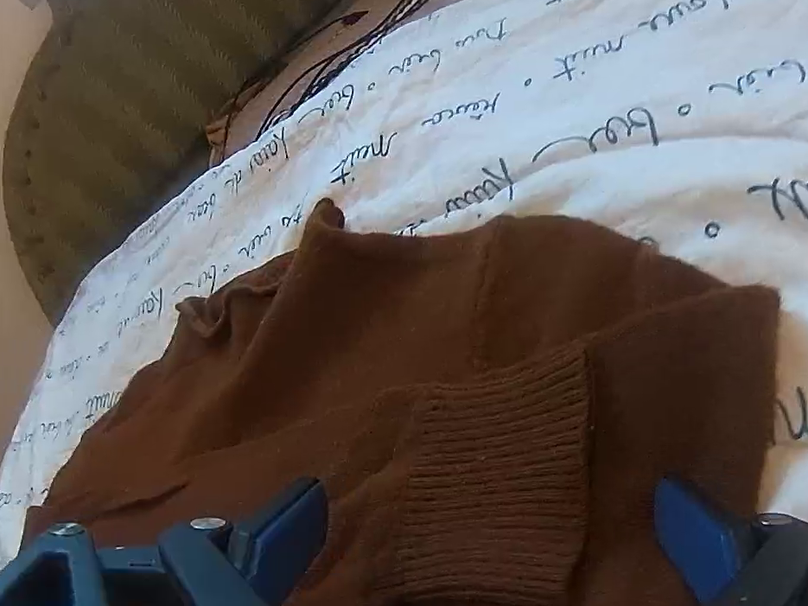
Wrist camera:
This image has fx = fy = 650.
I need to know whether the ribbed cuff is too wide for fingers that open to 10 centimeters. Is it? True or false?
=> false
In image coordinates, must the brown sweater seen at (x=489, y=398) move up or down to reach the ribbed cuff?
=> down
